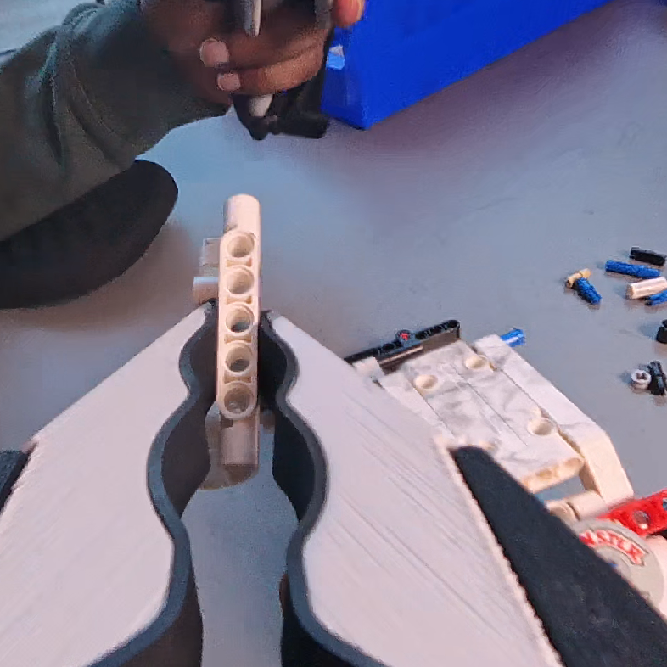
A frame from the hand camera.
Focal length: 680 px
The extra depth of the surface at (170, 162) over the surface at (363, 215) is 9 centimeters.
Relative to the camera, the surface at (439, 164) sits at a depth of 46 centimeters.
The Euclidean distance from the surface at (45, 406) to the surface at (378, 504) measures 29 centimeters.
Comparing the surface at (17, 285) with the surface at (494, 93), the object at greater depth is the surface at (494, 93).
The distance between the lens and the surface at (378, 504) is 9 centimeters.
